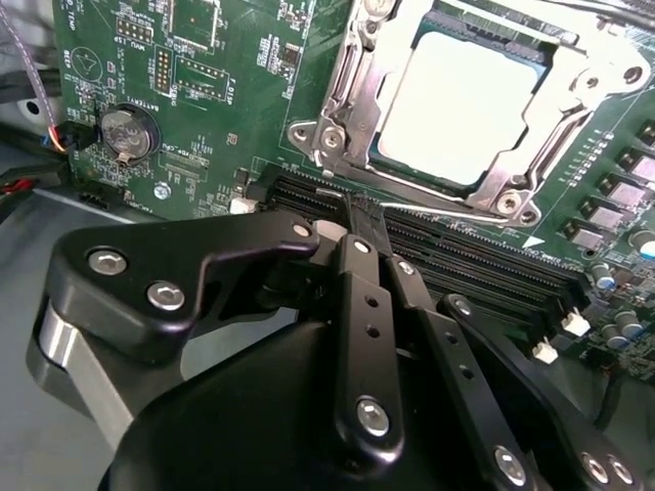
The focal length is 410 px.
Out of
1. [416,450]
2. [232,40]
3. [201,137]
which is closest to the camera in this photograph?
[416,450]

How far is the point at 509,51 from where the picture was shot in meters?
0.121

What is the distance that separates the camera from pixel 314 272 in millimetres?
115

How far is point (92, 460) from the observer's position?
0.368ft

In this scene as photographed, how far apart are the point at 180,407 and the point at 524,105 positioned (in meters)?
0.129

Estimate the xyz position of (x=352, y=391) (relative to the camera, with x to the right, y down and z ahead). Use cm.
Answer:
(0.4, 2.5, 6.8)

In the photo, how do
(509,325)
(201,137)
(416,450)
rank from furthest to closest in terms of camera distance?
1. (509,325)
2. (201,137)
3. (416,450)

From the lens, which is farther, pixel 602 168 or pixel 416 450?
pixel 602 168

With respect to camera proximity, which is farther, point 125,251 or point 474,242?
point 474,242

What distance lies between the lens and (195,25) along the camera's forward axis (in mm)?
137

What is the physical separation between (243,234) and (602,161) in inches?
5.01

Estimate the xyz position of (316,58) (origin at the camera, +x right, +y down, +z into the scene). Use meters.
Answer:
(-0.003, -0.062, 0.137)

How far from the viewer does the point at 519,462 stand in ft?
0.222

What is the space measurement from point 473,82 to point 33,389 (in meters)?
0.165

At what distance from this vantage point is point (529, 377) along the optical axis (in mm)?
98

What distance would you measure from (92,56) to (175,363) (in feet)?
0.435

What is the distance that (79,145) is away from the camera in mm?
160

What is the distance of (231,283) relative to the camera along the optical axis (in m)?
0.100

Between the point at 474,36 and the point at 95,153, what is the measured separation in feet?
0.512

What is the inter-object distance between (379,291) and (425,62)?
7.4cm

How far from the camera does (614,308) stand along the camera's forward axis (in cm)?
17.7

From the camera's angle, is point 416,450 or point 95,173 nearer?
point 416,450

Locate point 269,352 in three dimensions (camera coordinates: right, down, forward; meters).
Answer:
(-0.011, 0.021, 0.079)
